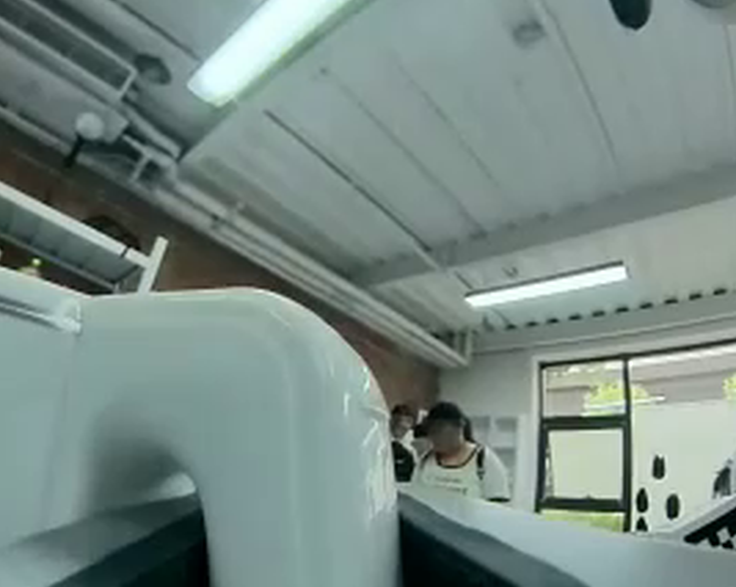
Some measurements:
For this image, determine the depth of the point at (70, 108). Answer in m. About 1.80 m.
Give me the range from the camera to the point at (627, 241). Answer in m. About 2.95 m.
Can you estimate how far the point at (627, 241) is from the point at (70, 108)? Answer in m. About 3.78 m.
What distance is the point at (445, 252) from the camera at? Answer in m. About 3.31 m.
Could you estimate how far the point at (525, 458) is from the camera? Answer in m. About 4.06 m.
